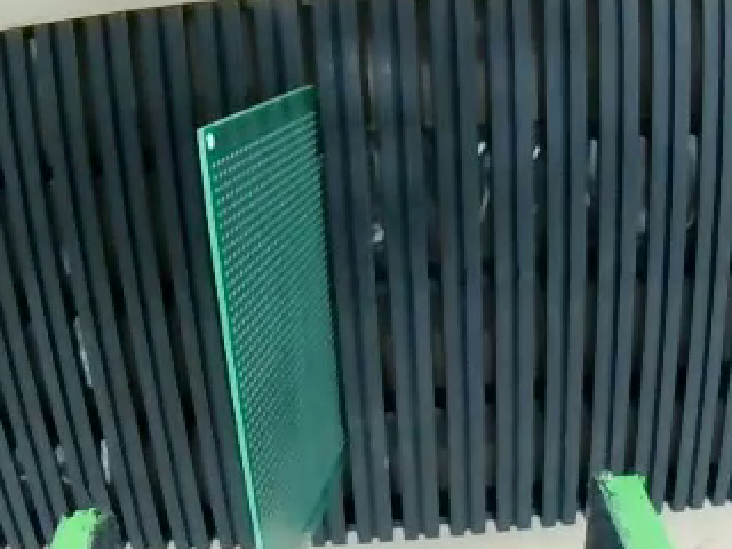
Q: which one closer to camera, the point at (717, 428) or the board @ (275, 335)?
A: board @ (275, 335)
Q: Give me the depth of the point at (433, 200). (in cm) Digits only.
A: 23.8
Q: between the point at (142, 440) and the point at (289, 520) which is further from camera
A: point at (142, 440)
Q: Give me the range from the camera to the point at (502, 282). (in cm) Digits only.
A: 24.3
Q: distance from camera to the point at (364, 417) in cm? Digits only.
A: 25.9
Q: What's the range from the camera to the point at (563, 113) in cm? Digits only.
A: 22.9
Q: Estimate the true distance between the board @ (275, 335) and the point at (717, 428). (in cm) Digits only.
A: 16.1
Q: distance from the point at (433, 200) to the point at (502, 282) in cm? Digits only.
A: 3.2
